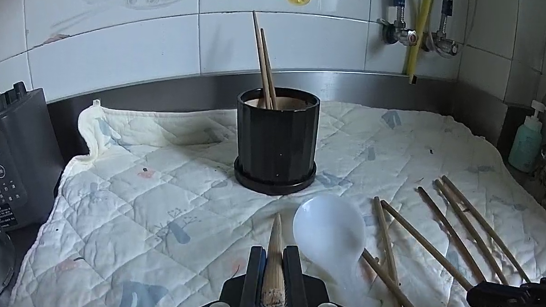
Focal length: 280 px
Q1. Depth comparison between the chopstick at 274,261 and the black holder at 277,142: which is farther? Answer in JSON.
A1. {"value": "black holder"}

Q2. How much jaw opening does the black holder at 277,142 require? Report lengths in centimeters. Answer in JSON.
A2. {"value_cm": 9.8}

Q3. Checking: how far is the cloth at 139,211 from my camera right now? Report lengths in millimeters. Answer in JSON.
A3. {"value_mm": 314}

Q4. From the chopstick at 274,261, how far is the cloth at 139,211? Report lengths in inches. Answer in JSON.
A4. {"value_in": 10.1}

